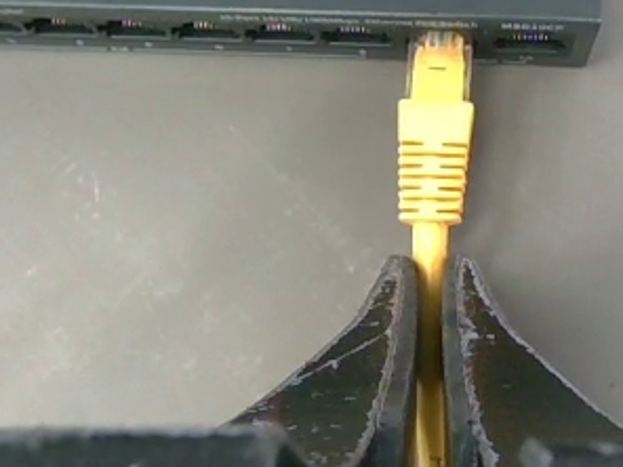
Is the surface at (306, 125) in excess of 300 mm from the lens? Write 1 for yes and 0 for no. 0
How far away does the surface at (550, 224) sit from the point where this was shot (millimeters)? I'd estimate 154 mm.
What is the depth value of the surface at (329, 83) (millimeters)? 167 mm, roughly.
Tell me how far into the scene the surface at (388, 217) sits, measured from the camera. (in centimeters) It's about 16 cm away.
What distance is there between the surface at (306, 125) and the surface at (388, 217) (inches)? They're about 1 in apart.
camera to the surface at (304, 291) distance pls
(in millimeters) 162 mm.
